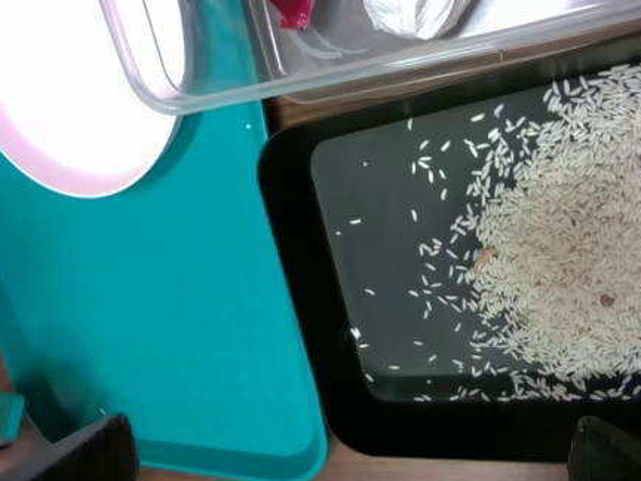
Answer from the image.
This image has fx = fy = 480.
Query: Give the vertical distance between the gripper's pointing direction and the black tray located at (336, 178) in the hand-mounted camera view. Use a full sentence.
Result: The TCP, moving up or down in the tool frame to center on the black tray located at (336, 178), needs to go 0.1 in up.
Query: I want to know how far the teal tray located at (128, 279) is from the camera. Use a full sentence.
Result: The distance from the camera to the teal tray located at (128, 279) is 13.9 in.
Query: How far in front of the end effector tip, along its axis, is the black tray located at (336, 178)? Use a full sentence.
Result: Counting only the direction the gripper points, the black tray located at (336, 178) is ahead of the jaw tips by 7.6 in.
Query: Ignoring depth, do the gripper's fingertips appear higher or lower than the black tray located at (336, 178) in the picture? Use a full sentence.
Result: The gripper's fingertips are lower in the picture.
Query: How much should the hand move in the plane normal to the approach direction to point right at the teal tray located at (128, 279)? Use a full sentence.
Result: The gripper should go 6.5 in to the left and 3.4 in down.
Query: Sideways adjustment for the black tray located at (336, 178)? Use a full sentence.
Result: The side offset from the fingertips to the black tray located at (336, 178) works out to 0.4 in to the left.
